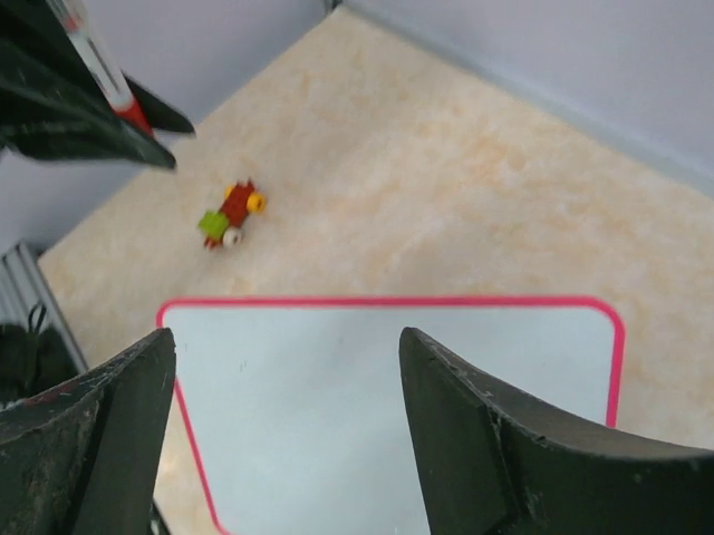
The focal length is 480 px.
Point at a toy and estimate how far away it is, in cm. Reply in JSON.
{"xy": [220, 223], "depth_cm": 67.7}
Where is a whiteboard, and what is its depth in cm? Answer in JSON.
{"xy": [289, 392], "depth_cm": 40.4}
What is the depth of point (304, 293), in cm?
63.5
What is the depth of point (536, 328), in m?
0.32
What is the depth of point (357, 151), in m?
0.71
